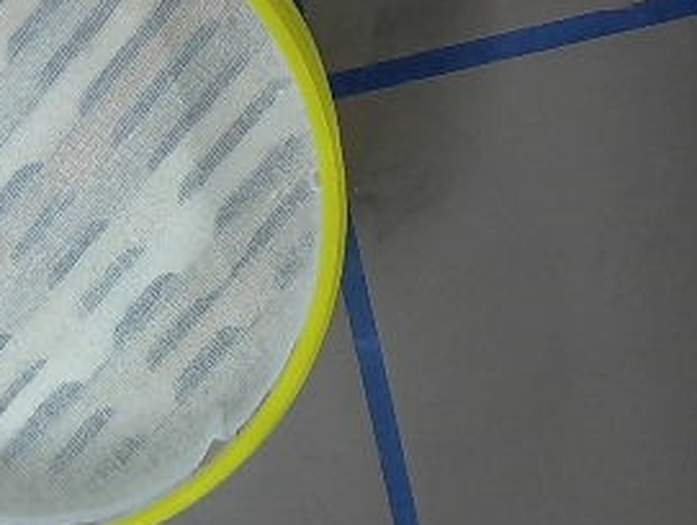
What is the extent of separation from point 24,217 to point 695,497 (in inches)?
11.71

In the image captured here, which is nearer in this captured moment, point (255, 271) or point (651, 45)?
point (255, 271)

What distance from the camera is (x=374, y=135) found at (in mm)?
457

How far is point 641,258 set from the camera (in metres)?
0.475

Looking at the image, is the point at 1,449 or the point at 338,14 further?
the point at 338,14

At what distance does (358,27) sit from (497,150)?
72 mm

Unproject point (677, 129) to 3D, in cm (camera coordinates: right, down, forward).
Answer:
(12.7, -5.1, 46.1)

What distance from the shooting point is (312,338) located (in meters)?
0.357

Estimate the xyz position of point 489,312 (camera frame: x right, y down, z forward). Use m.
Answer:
(0.056, 0.020, 0.479)

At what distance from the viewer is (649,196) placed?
0.468m

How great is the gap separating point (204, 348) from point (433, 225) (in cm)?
12.3

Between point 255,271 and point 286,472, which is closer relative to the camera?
point 255,271

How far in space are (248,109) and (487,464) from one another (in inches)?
8.04

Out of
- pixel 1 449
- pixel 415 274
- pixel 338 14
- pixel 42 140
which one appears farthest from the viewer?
pixel 415 274

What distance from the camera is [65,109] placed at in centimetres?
36.3

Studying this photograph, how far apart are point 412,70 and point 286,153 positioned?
103 mm

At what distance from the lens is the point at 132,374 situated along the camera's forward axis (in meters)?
0.387

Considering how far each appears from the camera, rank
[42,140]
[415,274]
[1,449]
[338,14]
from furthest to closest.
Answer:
1. [415,274]
2. [338,14]
3. [1,449]
4. [42,140]

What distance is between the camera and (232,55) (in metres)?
0.358

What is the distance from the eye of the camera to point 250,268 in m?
0.377

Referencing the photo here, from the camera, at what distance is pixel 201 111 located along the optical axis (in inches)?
14.31

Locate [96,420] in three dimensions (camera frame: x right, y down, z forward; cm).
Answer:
(-8.2, 5.1, 39.0)

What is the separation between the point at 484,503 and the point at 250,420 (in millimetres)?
170
